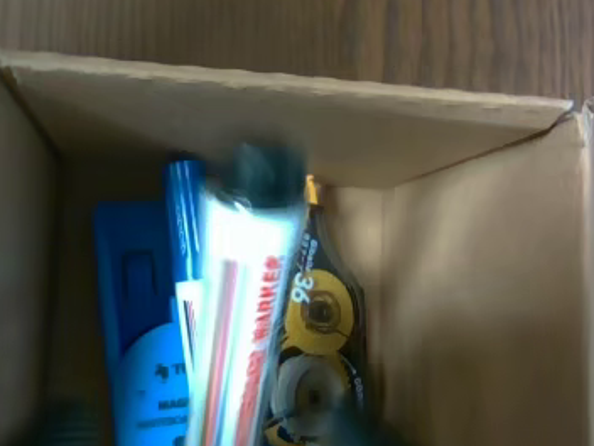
(1) I want to know how far the blue marker at column 186, row 227 is from the camera.
(A) 0.167 metres
(B) 0.334 metres
(C) 0.083 metres
(D) 0.042 metres
Solution: A
(2) Can you tell how far the point at column 486, row 323 is from the camera?
(A) 0.093 metres
(B) 0.170 metres
Solution: B
(3) What's the depth of the point at column 81, row 105 in this frame?
(A) 0.236 metres
(B) 0.129 metres
Solution: B
(4) Give me the depth of the point at column 390, row 392.
(A) 0.109 metres
(B) 0.055 metres
(C) 0.216 metres
(D) 0.028 metres
Solution: C
(5) how far is the blue marker at column 186, row 227 from the point at column 2, row 413 in real life
(A) 0.145 metres
(B) 0.019 metres
(C) 0.074 metres
(D) 0.038 metres
Solution: C
(6) Which is nearer in depth, the point at column 329, row 384 or the point at column 2, row 413?
(A) the point at column 2, row 413
(B) the point at column 329, row 384
Solution: A
